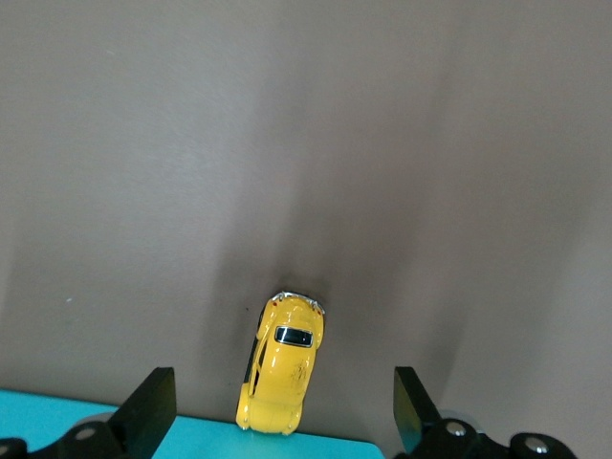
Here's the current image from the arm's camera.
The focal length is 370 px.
Which of the car at pixel (281, 366) and the teal tray at pixel (57, 426) is closer to the fingertips of the robot arm?
Answer: The car.
